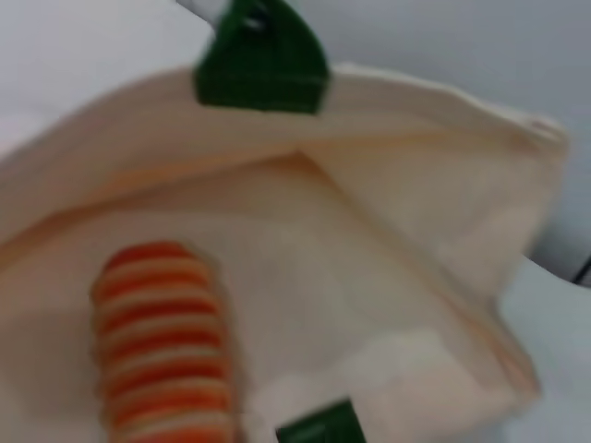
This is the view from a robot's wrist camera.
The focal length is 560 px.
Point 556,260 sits 0.371 m from the camera.
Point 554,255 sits 0.372 m from the camera.
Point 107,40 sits 0.488 m from the camera.
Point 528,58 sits 0.315 m from the camera.
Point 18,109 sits 0.423 m from the camera.
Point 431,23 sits 0.351 m from the camera.
